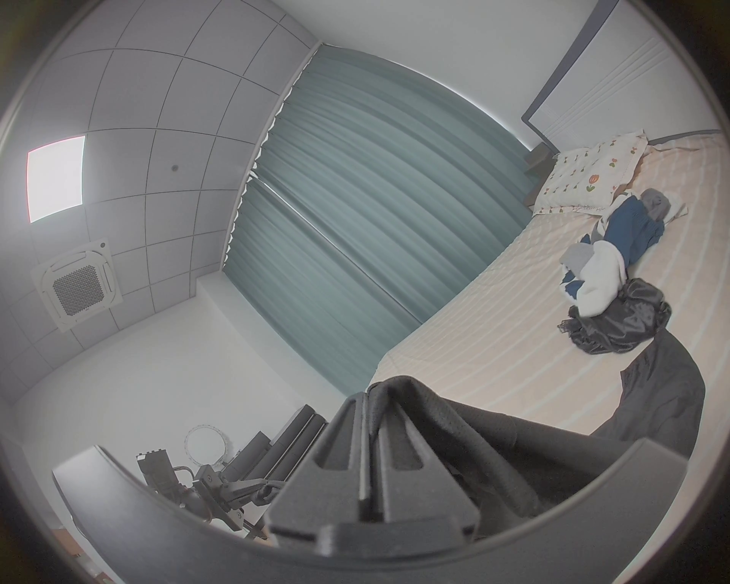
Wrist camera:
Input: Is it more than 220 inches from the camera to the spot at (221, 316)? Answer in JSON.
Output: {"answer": false}
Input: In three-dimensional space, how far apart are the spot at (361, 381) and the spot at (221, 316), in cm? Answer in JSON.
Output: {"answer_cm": 212.9}
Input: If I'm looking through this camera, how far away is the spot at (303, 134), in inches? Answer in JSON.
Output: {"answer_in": 62.6}
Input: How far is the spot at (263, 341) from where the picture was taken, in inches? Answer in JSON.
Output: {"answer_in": 98.1}
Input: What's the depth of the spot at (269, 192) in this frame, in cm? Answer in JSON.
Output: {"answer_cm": 196.1}
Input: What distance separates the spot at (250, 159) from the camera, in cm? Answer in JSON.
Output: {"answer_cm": 184.7}
